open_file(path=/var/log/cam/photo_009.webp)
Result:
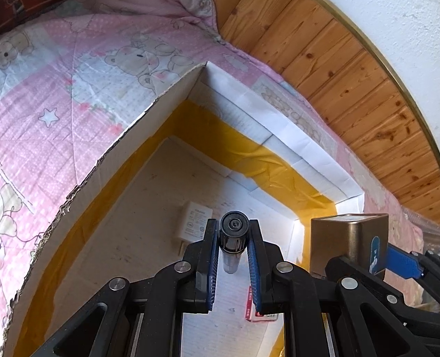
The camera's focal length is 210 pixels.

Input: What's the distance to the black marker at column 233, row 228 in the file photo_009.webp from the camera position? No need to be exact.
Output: Around 113 millimetres
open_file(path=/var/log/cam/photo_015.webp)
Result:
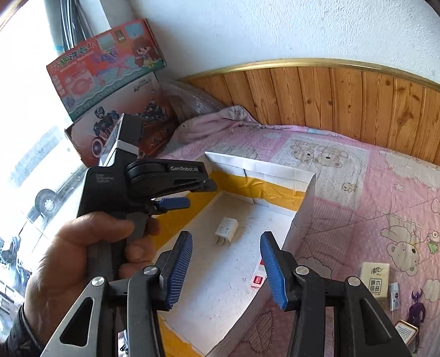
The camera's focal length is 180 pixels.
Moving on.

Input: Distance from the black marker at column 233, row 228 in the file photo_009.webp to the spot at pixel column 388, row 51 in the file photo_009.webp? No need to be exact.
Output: Around 499 millimetres
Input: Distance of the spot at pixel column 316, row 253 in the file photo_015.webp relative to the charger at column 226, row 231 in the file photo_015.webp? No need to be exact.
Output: Around 171 millimetres
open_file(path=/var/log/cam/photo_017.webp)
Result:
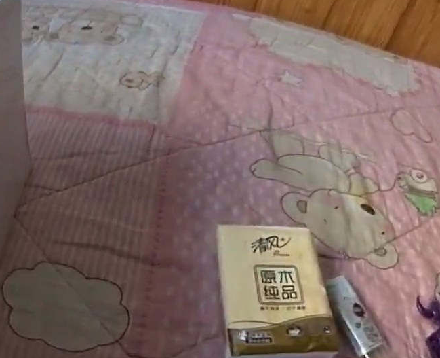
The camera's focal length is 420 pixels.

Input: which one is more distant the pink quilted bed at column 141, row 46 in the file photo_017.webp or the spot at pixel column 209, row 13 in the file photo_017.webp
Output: The spot at pixel column 209, row 13 in the file photo_017.webp
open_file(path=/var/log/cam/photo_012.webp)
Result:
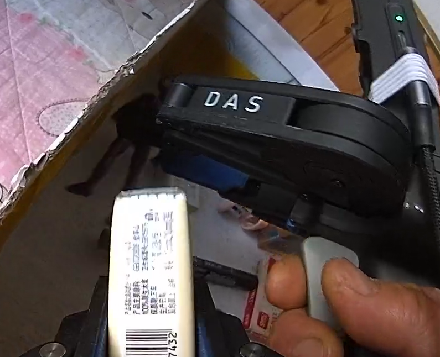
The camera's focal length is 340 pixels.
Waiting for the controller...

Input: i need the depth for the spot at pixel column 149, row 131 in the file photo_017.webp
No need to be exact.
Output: Around 294 millimetres
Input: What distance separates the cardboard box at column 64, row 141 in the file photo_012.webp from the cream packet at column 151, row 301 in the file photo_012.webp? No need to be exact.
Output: Around 51 millimetres
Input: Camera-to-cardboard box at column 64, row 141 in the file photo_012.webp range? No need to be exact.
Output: Around 90 millimetres
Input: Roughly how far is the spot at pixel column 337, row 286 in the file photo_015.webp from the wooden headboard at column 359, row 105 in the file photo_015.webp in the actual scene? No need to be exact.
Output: Around 502 millimetres
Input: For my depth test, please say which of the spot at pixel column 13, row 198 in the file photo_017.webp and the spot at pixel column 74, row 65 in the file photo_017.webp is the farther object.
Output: The spot at pixel column 74, row 65 in the file photo_017.webp
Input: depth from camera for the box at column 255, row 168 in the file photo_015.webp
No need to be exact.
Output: Around 299 millimetres
